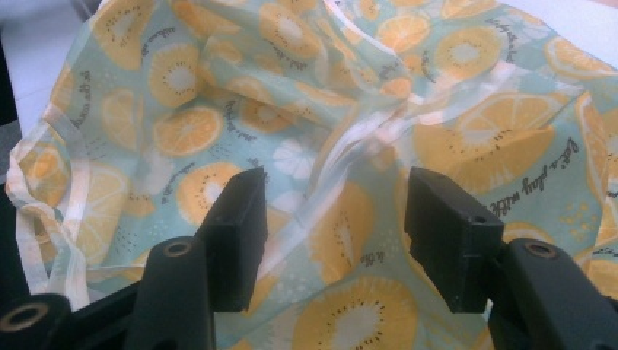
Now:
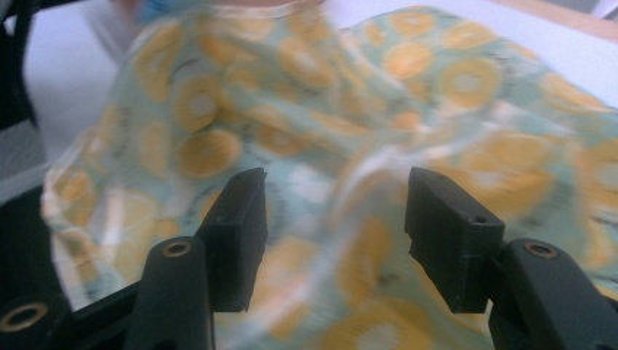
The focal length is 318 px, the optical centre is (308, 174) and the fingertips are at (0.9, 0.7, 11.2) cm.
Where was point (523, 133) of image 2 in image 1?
[525, 92]
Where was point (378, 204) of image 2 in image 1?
[362, 174]
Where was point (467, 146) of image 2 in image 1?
[462, 110]
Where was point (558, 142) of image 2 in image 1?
[564, 99]
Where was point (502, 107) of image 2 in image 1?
[501, 67]
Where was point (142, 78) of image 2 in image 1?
[104, 40]
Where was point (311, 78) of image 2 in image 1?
[297, 48]
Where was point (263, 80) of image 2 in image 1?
[247, 52]
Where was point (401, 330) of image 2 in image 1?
[385, 311]
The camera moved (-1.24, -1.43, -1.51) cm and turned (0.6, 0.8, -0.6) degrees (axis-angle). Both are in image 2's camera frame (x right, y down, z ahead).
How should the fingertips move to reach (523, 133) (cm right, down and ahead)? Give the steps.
Same point in image 1: (525, 92)
Lens distortion: small
With the camera's turn undone = (525, 92) rotated by (-0.6, -0.8, 0.6) degrees = (519, 99)
Parallax in y = 99 - 133 = -34 px
Pixels from centre = 99 - 174 = -75 px
Depth = (focal length · move down - pixels from centre · move ahead) / parallax = (318 · (-1.43) - (-75) · (-1.51)) / (-34) = (-454.74 - 113.25) / (-34) = -567.99 / (-34) = 16.7 cm
Right of the camera = (x - centre x) · depth / focal length = (523 - 308) · 16.7 / 318 = 11.3 cm
Down from the camera = (y - centre y) · depth / focal length = (133 - 174) · 16.7 / 318 = -2.2 cm
From the fingertips = (right, down, depth) - fingertips = (11.3, -2.2, 16.7) - (0.9, 0.7, 11.2) = (10.4, -2.9, 5.5) cm
Between the fingers? no
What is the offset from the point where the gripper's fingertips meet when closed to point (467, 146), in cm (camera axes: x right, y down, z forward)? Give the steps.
Same point in image 1: (462, 110)
Lens distortion: small
With the camera's turn undone = (462, 110) rotated by (-0.6, -0.8, 0.6) degrees = (457, 115)
Parallax in y = 115 - 146 = -31 px
Pixels from centre = 115 - 174 = -59 px
Depth = (focal length · move down - pixels from centre · move ahead) / parallax = (318 · (-1.43) - (-59) · (-1.51)) / (-31) = (-454.74 - 89.09) / (-31) = -543.83 / (-31) = 17.5 cm
Right of the camera = (x - centre x) · depth / focal length = (467 - 308) · 17.5 / 318 = 8.8 cm
Down from the camera = (y - centre y) · depth / focal length = (146 - 174) · 17.5 / 318 = -1.5 cm
From the fingertips = (right, down, depth) - fingertips = (8.8, -1.5, 17.5) - (0.9, 0.7, 11.2) = (7.9, -2.2, 6.3) cm
Between the fingers? no
